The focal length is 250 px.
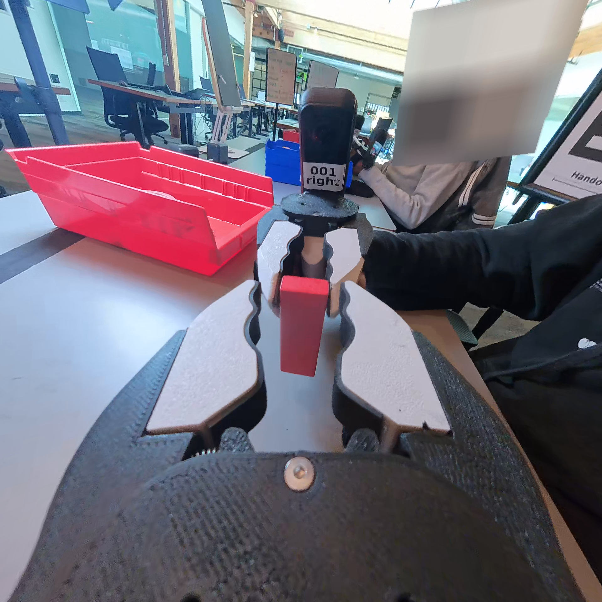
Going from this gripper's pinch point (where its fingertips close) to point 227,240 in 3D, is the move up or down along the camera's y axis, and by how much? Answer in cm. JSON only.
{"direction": "up", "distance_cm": 7.3}

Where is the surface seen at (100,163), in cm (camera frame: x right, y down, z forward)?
(-33.9, -23.1, 42.6)

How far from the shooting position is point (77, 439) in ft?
0.590

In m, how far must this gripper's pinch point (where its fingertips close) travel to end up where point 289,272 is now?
0.050

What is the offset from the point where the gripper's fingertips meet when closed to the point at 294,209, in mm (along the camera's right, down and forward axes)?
(-6, -72, 82)

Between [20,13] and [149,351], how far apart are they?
64.4 centimetres

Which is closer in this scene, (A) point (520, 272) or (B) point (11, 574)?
(B) point (11, 574)

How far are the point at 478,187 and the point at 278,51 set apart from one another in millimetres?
1952

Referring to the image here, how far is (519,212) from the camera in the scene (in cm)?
65.5

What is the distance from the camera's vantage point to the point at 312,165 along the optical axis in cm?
23.0

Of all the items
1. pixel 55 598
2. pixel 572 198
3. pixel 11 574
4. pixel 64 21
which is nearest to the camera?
pixel 55 598

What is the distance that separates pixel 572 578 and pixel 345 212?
0.223 metres

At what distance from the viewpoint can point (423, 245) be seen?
0.355m

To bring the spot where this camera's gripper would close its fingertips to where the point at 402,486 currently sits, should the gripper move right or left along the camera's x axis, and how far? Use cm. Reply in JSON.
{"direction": "right", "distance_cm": 2.0}

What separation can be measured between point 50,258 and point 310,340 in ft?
1.225

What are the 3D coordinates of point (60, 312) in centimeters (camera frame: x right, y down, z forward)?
(-25.1, 1.2, 26.4)

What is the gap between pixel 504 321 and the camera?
1.742 metres

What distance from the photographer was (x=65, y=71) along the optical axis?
429.6cm

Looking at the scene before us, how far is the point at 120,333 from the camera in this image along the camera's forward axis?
0.258 meters

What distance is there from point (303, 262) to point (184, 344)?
168 mm

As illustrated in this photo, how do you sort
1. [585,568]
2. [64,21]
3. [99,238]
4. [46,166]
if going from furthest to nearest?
[64,21] > [99,238] > [46,166] > [585,568]

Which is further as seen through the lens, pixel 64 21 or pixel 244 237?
pixel 64 21

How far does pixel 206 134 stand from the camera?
4.572m

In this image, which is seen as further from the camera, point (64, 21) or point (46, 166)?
point (64, 21)

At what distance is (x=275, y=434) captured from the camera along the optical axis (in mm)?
207

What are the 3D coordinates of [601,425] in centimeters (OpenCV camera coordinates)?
(24.2, 10.0, 20.3)

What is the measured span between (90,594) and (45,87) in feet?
2.551
